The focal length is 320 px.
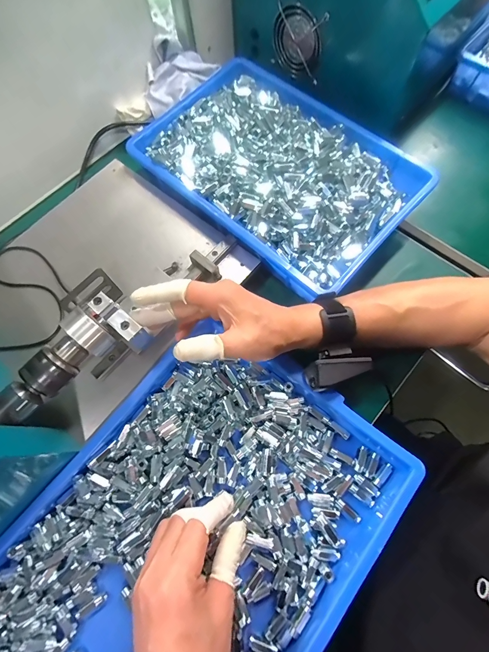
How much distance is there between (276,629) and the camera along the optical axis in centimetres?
30.4

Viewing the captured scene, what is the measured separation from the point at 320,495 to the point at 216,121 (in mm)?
488

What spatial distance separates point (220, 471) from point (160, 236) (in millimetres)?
310

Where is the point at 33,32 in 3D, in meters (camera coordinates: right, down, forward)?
(-0.267, -0.372, 0.400)

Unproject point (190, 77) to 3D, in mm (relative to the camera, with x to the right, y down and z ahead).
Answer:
(-84, -388, 493)

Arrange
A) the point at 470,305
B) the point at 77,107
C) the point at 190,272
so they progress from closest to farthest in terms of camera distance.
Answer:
the point at 470,305
the point at 190,272
the point at 77,107

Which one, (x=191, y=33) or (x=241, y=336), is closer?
(x=241, y=336)

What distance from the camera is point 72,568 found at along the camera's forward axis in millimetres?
312

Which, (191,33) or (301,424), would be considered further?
(191,33)

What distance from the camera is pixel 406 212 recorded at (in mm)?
382

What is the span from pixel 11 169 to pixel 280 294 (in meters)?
0.418

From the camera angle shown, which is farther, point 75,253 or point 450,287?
point 75,253

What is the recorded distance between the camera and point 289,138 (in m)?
0.445

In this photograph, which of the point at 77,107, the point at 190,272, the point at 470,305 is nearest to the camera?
the point at 470,305

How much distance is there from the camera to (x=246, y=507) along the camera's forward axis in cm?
34.0

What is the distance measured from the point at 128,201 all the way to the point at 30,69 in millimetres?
201

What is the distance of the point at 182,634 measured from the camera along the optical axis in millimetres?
213

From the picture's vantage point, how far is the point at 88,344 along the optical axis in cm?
29.7

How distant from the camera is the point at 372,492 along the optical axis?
13.32 inches

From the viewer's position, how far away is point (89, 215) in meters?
0.447

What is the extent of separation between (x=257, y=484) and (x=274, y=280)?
10.02 inches

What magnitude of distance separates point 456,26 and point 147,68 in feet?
1.768

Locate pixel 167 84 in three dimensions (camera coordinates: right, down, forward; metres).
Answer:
(-0.120, -0.373, 0.488)
